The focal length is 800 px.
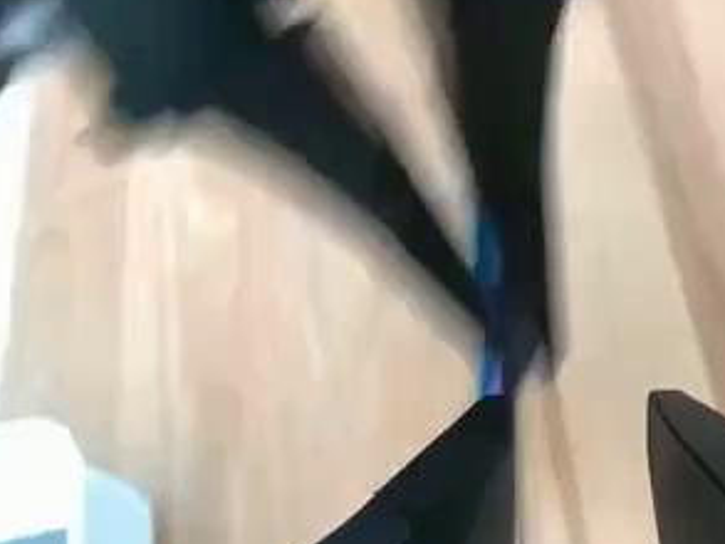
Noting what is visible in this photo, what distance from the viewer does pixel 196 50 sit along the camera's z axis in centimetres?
10.6

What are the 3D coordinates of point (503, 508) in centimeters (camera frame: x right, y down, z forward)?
(1.5, 2.5, 8.3)

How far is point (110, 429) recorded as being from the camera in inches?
10.76

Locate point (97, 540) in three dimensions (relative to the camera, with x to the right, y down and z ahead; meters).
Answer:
(-0.067, 0.069, 0.219)

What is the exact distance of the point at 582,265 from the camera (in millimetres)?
234

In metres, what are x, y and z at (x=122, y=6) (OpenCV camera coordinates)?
(-0.029, -0.032, 0.106)

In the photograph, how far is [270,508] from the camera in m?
0.239

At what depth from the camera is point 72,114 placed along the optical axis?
0.349 m

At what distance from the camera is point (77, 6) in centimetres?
10.7

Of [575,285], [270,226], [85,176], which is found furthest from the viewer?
[85,176]

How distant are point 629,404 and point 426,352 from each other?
0.063 meters

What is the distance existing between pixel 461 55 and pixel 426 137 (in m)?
0.170

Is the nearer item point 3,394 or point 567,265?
point 567,265

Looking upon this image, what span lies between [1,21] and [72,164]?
0.224m

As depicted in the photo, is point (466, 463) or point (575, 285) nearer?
point (466, 463)

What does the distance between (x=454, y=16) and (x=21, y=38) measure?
61 millimetres

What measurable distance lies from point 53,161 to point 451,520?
1.006 ft

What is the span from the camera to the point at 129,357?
0.930 ft

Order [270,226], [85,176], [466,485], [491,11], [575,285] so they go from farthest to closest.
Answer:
[85,176] → [270,226] → [575,285] → [491,11] → [466,485]

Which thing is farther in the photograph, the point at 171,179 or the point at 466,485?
the point at 171,179

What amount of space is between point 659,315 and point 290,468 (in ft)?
0.383

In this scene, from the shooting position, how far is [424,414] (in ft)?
0.766

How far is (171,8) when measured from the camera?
0.346 ft
